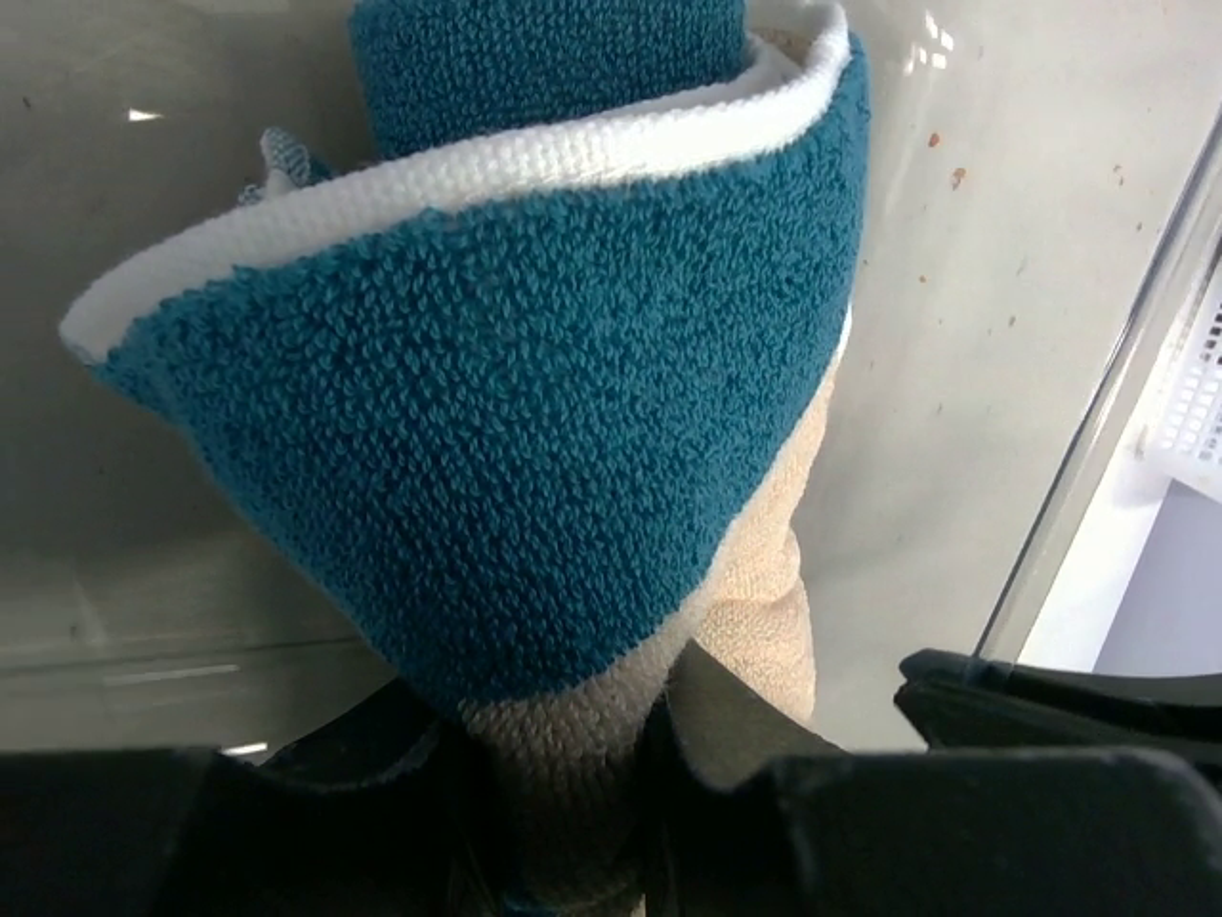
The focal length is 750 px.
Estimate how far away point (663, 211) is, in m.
0.07
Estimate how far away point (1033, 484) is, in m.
0.48
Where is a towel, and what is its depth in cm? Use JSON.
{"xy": [503, 373], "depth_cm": 6.4}
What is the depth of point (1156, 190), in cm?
45.3
